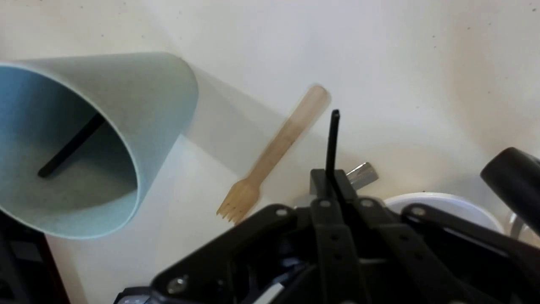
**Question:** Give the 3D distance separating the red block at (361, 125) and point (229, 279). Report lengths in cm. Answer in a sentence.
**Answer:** I don't see any red block in this image.

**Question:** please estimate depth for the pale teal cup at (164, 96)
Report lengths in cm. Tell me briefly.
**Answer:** About 17.3 centimeters.

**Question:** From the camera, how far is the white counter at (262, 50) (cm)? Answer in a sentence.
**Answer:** It's roughly 22.9 centimeters from the lens.

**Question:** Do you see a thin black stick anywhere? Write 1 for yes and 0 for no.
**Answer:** 1

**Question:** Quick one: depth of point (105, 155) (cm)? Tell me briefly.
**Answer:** Around 19.6 centimeters.

